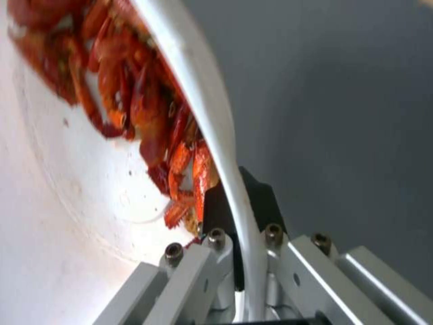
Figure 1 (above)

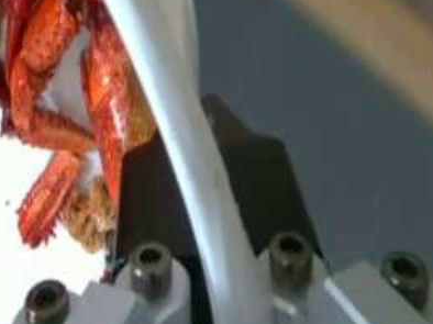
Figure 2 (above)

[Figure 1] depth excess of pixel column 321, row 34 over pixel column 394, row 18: 1.8 inches
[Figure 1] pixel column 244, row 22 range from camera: 11.5 inches
